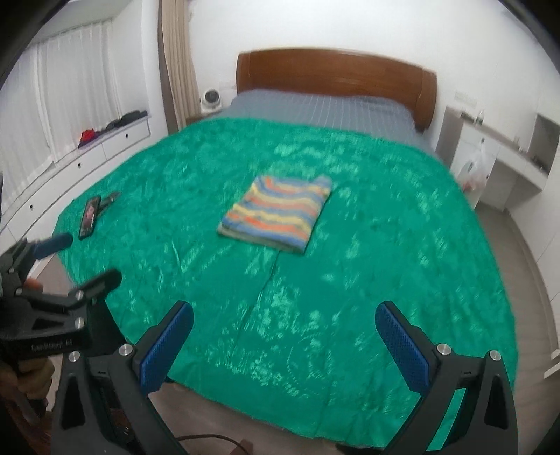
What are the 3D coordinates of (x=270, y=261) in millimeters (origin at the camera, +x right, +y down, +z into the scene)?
(-18, 40, 380)

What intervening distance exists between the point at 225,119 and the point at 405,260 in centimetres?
126.0

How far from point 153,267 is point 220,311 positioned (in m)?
0.176

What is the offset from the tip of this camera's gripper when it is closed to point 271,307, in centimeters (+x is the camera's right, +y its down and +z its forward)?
(-1.5, 6.7, 18.9)

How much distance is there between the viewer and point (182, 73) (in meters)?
1.635

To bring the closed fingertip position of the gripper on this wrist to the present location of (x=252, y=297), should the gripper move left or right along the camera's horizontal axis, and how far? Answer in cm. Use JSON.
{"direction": "left", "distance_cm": 4.6}

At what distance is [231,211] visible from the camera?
468 millimetres

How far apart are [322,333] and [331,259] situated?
0.140 meters

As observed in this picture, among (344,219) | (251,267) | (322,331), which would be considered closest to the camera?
(322,331)

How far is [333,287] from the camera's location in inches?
13.39

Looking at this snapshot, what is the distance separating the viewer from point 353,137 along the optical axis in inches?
36.10

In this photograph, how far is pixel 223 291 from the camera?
0.339 m

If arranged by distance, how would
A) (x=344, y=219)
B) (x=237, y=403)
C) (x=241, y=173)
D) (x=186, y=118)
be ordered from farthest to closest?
(x=186, y=118) > (x=241, y=173) > (x=344, y=219) > (x=237, y=403)

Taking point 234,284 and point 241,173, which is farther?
point 241,173

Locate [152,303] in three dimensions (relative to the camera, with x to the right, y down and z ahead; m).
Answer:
(-0.222, 0.112, 0.318)

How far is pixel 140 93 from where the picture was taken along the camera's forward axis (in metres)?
1.530

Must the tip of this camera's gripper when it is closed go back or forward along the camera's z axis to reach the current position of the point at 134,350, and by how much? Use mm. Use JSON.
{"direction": "back", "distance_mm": 65}

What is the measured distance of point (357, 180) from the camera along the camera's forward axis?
0.596 meters

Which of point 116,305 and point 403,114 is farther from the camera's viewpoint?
point 403,114

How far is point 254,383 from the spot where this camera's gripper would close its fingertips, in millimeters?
196

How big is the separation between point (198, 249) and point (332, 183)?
0.390m

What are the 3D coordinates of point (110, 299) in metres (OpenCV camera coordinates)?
(-0.330, 0.116, 0.314)

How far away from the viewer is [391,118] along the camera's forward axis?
1160 mm

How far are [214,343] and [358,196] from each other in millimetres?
473

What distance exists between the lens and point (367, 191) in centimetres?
55.0

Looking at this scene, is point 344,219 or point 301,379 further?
point 344,219

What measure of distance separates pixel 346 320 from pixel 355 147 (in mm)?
741
